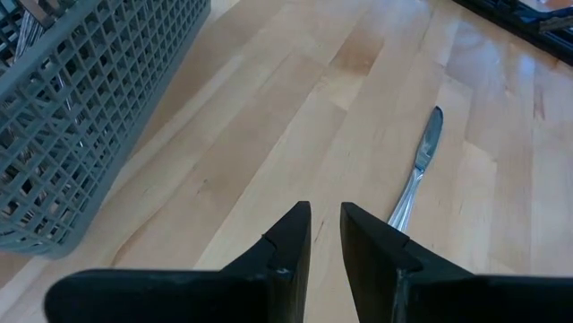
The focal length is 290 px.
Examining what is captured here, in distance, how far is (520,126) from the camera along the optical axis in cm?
38.6

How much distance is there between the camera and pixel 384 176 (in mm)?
295

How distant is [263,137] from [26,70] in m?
0.185

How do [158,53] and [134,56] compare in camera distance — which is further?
[158,53]

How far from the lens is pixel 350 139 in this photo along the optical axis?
306mm

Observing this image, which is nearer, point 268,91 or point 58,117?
point 58,117

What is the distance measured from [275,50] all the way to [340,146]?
0.141 m

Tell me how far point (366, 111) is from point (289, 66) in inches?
4.02

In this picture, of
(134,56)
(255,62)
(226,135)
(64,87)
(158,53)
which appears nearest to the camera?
(64,87)

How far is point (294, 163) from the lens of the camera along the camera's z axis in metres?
0.277

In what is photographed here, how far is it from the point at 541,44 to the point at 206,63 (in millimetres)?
557

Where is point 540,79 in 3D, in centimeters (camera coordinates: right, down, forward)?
(39.4, -13.3, 45.0)

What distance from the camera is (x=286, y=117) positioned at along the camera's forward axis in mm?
300

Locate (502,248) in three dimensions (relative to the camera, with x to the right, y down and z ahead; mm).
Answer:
(215, 84, 289)

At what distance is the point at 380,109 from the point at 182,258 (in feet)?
0.856

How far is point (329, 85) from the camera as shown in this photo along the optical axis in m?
0.335

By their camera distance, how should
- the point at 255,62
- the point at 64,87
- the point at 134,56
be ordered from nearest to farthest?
1. the point at 64,87
2. the point at 134,56
3. the point at 255,62

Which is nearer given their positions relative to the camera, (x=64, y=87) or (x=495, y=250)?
(x=64, y=87)

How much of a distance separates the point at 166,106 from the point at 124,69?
0.272 feet

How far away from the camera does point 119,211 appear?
0.726 feet

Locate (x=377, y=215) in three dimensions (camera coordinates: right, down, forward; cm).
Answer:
(8.3, 4.8, 27.3)

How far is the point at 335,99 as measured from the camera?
1.075 feet

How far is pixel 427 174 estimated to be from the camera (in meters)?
0.310
